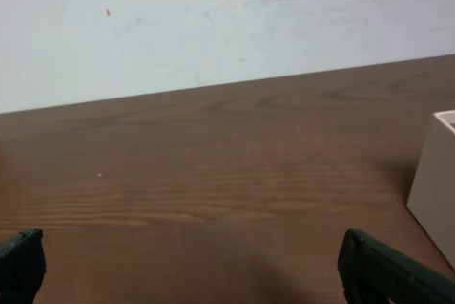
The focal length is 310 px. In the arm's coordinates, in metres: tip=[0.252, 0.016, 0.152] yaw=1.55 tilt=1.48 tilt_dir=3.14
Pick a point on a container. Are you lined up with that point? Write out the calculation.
Container: pixel (449, 186)
Going straight down, the gripper lands: below the picture
Offset right in the picture ≈ 0.181 m
Offset up in the picture ≈ 0.113 m
Picture right, in the arm's axes = (cos(yaw), sin(yaw)) = (cos(1.55), sin(1.55)) = (0.021, 1.000)
Picture up, in the arm's axes = (-sin(yaw), cos(yaw)) = (-1.000, 0.021)
Move = offset right * picture right + offset up * picture up = 0.181 * (0.021, 1.000) + 0.113 * (-1.000, 0.021) = (-0.109, 0.183) m
New position = tip + move = (0.252, 0.016) + (-0.109, 0.183) = (0.143, 0.199) m
Distance to move = sqrt((-0.109)^2 + 0.183^2) = 0.213 m
Lined up (within 0.02 m)? 0.213 >= 0.02, so no
